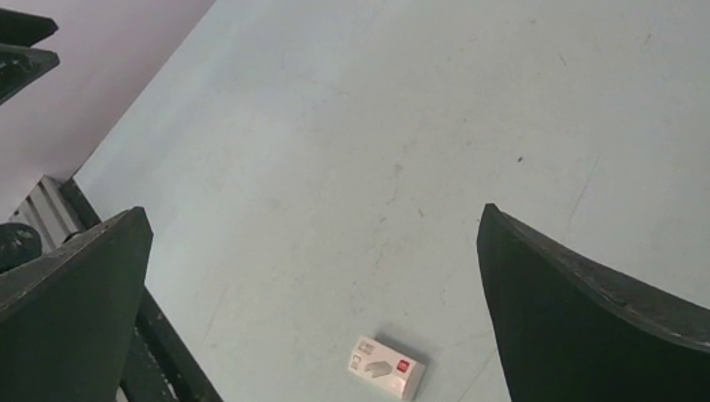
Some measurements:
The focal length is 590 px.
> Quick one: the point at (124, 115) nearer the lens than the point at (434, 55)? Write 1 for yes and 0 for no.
0
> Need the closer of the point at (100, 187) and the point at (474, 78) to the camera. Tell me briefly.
Going with the point at (474, 78).
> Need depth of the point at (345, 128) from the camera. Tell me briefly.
Looks like 61.7 cm.
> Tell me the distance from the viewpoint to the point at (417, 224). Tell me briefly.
Around 52.0 cm.
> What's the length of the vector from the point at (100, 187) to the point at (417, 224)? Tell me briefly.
About 51.5 cm.
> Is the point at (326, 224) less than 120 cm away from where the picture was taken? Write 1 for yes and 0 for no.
1
